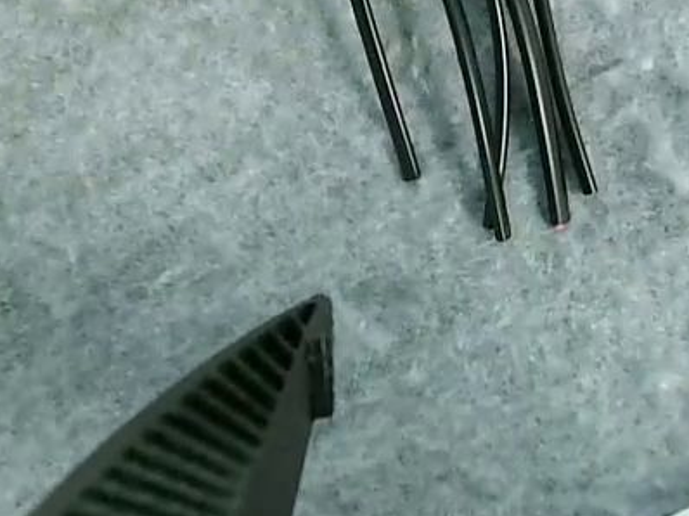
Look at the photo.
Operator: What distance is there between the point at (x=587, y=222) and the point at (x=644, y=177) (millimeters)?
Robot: 17
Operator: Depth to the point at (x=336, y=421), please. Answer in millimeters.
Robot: 196
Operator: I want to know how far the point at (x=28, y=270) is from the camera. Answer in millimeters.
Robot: 207
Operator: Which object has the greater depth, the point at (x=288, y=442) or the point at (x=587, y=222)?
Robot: point at (x=587, y=222)
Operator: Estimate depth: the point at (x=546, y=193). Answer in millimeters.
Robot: 186
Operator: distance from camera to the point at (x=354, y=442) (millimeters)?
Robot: 196
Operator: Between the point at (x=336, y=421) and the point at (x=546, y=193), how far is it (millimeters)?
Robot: 76
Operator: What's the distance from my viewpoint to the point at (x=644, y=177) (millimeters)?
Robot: 182
